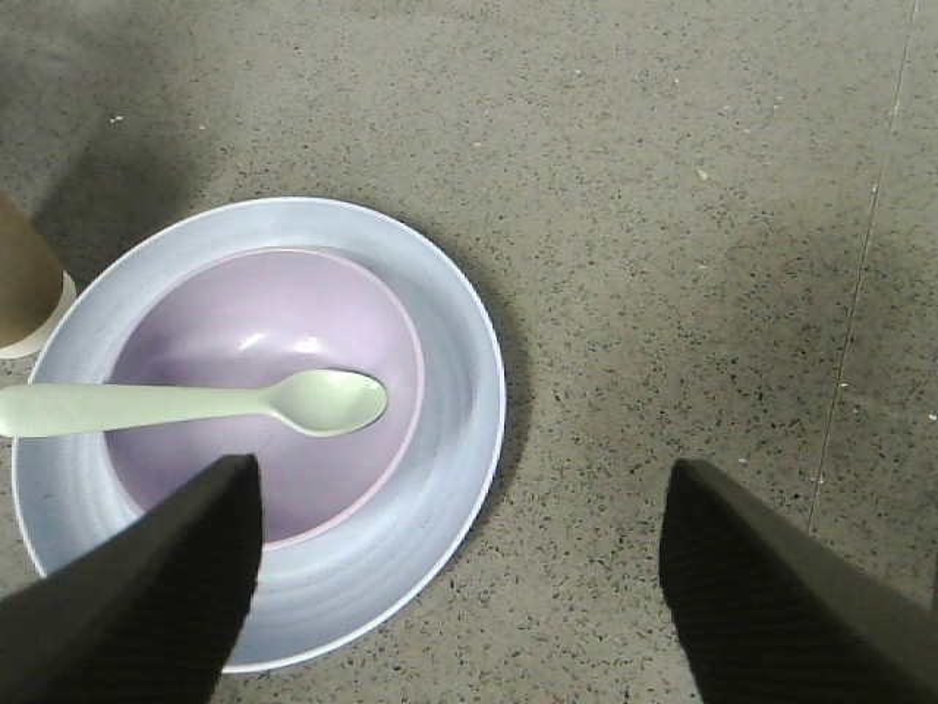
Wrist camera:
The distance from the fingertips to the lavender bowl at column 261, row 316 is 26.1 cm.
